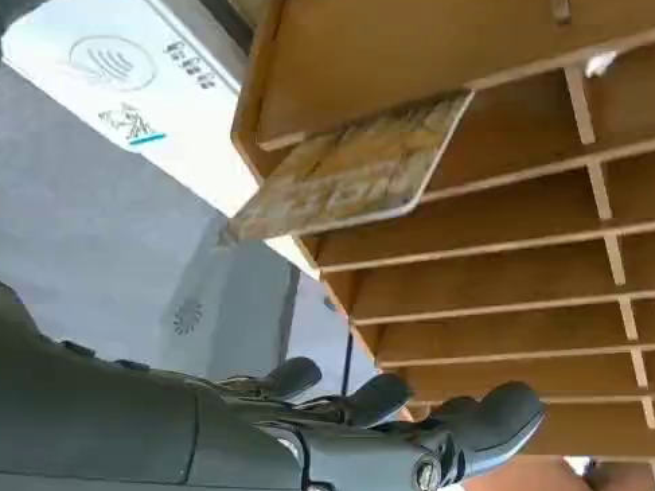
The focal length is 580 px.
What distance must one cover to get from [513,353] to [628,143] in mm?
95

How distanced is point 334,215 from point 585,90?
77 mm

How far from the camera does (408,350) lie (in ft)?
0.780

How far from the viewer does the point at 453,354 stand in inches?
8.89

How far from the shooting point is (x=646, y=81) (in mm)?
151

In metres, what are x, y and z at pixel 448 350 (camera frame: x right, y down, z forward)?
(0.048, 0.042, 0.228)

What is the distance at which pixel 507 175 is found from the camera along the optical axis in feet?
0.532

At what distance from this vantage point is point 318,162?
6.19 inches

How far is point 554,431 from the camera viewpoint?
0.237 meters

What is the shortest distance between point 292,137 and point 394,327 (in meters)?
0.100

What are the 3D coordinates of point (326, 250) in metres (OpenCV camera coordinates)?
(0.000, 0.002, 0.218)

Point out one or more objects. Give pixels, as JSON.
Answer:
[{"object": "card", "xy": [355, 167]}, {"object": "white sensor panel", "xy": [113, 78]}]

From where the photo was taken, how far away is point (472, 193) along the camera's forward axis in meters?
0.193

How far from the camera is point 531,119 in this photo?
167 mm

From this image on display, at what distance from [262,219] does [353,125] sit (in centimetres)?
4.9
